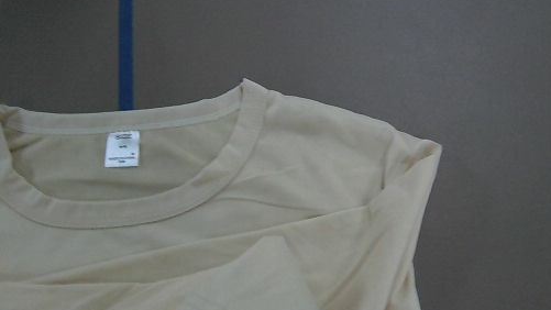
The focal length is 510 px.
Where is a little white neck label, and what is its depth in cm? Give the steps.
Location: (123, 143)
Edges: (122, 131), (122, 166)
Size in pixels = 166 - 131 = 35 px
Real size: about 2.5 cm
Distance = focal length * real size / size in pixels = 510 * 2.5 / 35 = 36.4 cm
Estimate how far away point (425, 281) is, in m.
0.322
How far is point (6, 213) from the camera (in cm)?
32.6
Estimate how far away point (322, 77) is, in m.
0.365
